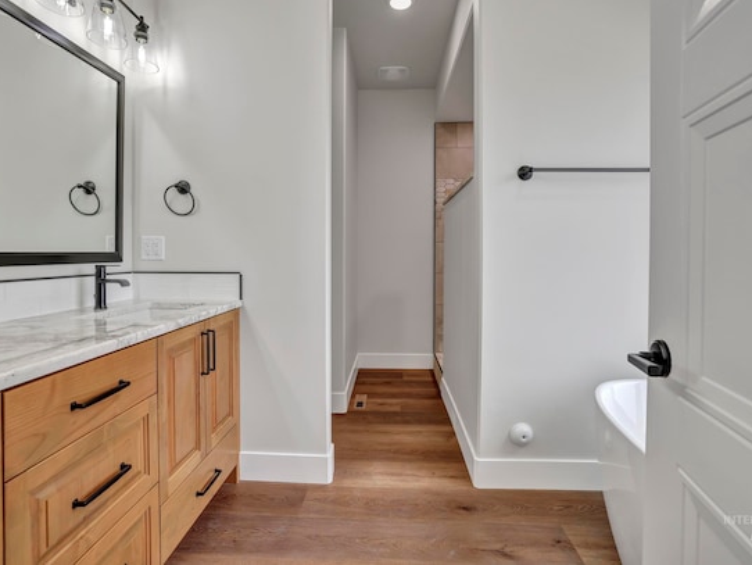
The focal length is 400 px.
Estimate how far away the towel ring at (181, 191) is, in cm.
188.2
